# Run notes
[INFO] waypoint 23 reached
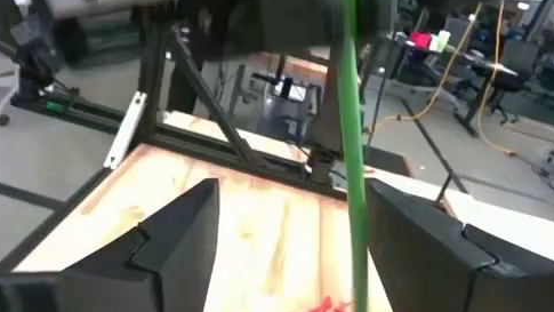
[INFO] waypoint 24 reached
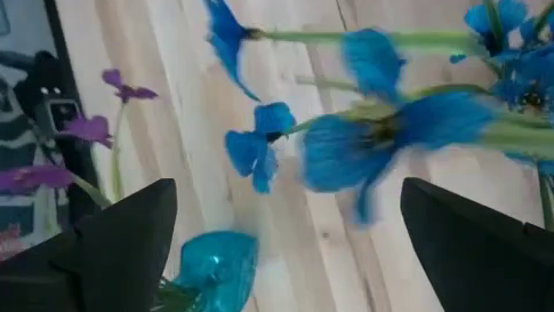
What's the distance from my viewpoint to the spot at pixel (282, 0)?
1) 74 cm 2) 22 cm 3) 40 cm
3

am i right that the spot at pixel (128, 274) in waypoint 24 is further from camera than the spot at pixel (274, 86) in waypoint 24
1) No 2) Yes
1

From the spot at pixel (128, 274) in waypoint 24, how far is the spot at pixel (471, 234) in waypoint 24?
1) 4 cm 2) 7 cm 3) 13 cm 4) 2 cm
2

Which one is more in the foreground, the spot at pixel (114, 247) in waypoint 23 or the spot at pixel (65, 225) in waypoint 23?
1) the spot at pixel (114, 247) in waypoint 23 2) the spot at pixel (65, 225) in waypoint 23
1

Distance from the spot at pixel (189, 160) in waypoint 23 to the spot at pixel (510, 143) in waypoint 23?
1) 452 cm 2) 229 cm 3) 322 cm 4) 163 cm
1

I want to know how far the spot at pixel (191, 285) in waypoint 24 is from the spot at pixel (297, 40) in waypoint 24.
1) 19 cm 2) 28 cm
2

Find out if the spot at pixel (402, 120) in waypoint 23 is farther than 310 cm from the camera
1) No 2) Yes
2

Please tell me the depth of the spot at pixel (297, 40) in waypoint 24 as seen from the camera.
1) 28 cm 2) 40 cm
2

